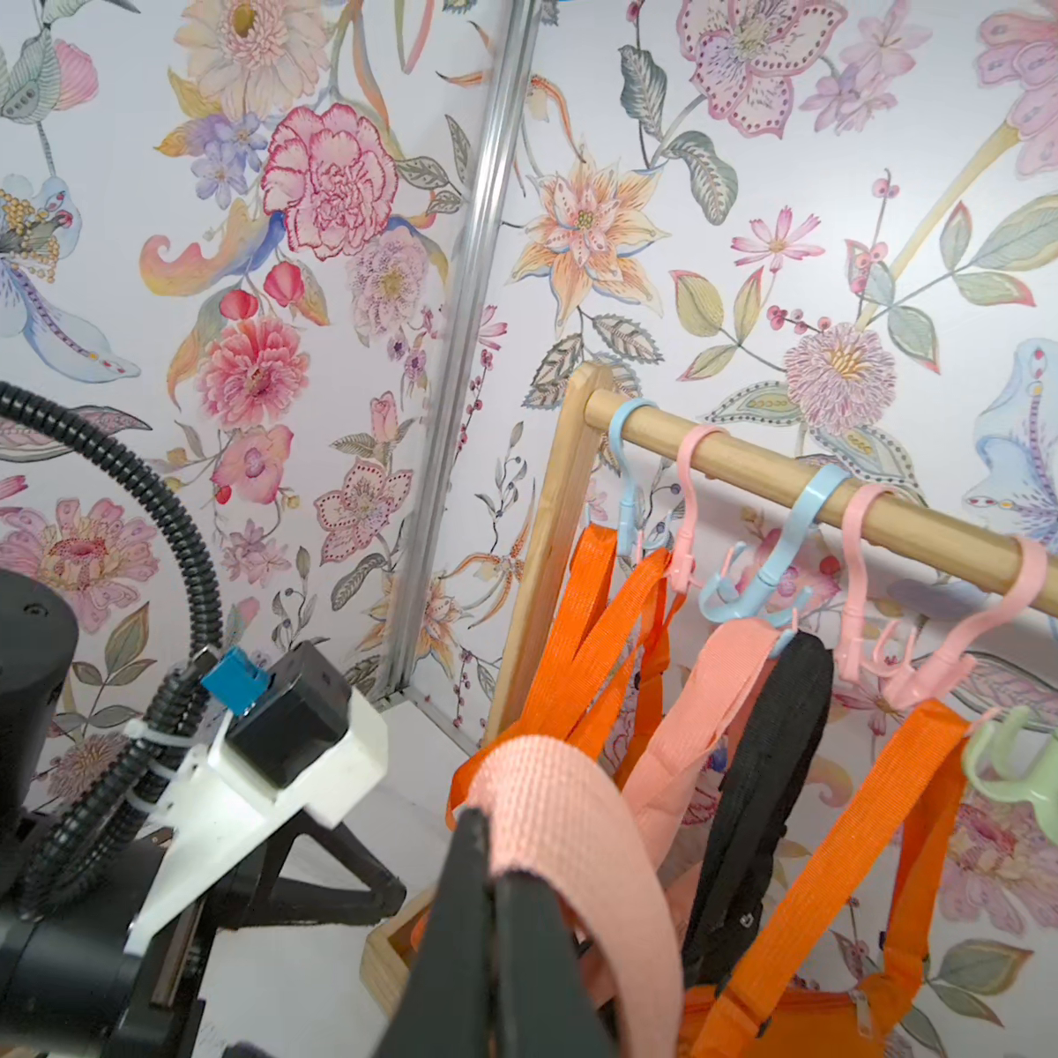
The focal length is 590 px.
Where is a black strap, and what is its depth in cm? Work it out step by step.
Position in the image: (765, 777)
Edges: (698, 984), (812, 635)
Span in the image = √((812 - 698)² + (984 - 635)²) = 367 px
Actual span ≈ 22.8 cm
Distance from the camera = focal length × actual span / span in the image = 590 × 22.8 / 367 = 36.7 cm
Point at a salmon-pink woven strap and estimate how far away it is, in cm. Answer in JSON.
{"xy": [718, 692], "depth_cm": 39.8}
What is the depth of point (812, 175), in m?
0.562
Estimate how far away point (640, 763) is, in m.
0.436
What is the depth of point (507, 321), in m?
0.811
